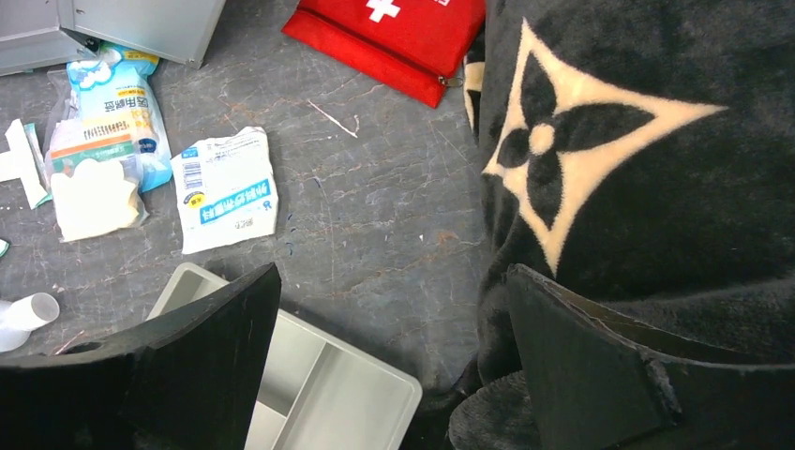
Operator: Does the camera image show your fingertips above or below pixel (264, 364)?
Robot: Above.
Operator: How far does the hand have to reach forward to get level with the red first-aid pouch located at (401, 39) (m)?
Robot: ~0.32 m.
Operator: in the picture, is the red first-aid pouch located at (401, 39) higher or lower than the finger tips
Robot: Higher.
